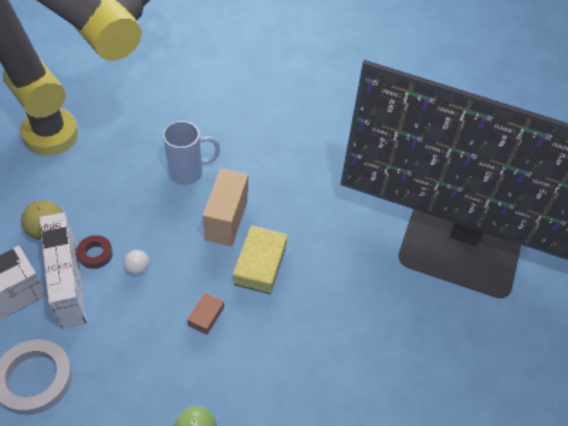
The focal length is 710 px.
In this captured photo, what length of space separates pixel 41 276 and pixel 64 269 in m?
0.12

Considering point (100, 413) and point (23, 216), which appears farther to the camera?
point (23, 216)

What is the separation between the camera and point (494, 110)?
3.392 ft

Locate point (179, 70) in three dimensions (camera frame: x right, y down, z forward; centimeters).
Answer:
(-22.6, -31.2, 156.5)

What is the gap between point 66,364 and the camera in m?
1.16

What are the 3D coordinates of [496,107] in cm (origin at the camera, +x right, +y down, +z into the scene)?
(31.6, -15.8, 102.9)

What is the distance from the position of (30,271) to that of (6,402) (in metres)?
0.20

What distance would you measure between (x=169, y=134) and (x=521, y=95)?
31.53 inches

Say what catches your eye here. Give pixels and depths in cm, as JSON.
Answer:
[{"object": "ball", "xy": [137, 261], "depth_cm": 124.6}, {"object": "sponge", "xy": [260, 260], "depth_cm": 125.7}]

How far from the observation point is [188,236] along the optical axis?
1.33 m

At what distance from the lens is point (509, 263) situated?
51.57 inches

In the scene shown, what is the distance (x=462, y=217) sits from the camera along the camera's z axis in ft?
4.14

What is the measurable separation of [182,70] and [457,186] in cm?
69.0

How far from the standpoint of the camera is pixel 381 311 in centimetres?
125.4

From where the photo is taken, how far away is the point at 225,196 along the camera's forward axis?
4.192 feet

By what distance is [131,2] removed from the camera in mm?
1134
